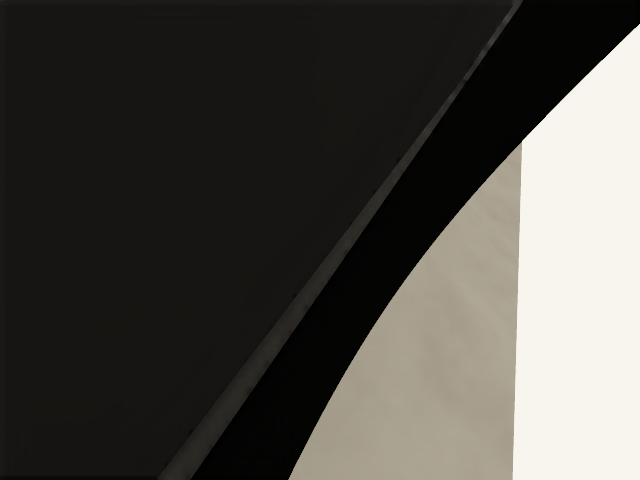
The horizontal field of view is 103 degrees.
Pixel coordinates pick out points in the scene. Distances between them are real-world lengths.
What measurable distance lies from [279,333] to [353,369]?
0.709 feet

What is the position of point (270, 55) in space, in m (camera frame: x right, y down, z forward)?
(-0.013, -0.048, 0.066)

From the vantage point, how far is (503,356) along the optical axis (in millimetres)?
829

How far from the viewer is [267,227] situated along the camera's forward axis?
14.7 cm

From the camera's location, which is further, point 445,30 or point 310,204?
point 445,30

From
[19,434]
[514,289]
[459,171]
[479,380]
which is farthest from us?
[514,289]

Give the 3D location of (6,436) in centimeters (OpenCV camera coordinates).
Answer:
(-8.3, 5.2, 6.7)

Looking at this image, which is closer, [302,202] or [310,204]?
[302,202]

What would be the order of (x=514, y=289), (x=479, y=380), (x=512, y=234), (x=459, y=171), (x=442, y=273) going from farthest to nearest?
(x=512, y=234) > (x=514, y=289) > (x=442, y=273) > (x=479, y=380) > (x=459, y=171)

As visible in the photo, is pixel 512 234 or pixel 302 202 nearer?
pixel 302 202

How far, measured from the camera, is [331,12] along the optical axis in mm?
77

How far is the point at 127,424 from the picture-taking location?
0.144 metres

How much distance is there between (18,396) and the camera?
62 mm

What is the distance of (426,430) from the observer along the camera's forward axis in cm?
63.5

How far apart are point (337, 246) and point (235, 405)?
535 mm

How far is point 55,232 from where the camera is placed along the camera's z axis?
4.6cm

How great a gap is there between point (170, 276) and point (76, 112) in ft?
0.203

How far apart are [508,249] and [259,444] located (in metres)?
1.441

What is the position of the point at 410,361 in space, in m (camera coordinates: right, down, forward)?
(0.258, 0.347, 0.726)

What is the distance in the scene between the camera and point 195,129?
60 mm

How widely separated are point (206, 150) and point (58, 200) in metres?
0.032

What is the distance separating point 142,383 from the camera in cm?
12.6
